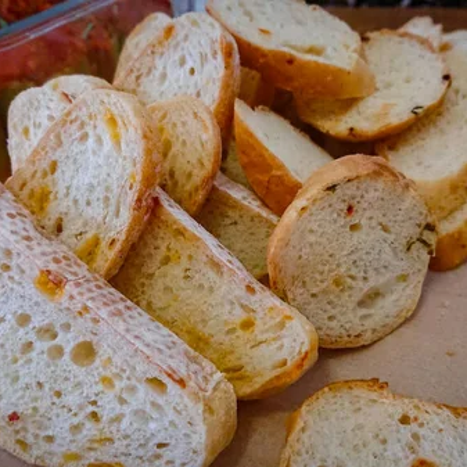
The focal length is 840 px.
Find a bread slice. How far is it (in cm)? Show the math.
Position in the image: (216, 305)
Endpoints: (142, 236), (297, 377)
Size in the image = sqrt((297 - 142)**2 + (377 - 236)**2) = 210 px
Actual size ~ 7.5 cm
Distance = focal length * actual size / size in the image = 840 * 7.5 / 210 = 30.0 cm
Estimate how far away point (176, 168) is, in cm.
33.7
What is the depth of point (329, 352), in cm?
32.7
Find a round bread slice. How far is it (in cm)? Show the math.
Position in the image: (352, 251)
Endpoints: (336, 347), (369, 157)
Size in the image = sqrt((369 - 336)**2 + (347 - 157)**2) = 193 px
Actual size ~ 7.4 cm
Distance = focal length * actual size / size in the image = 840 * 7.4 / 193 = 32.2 cm
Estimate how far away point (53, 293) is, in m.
0.276
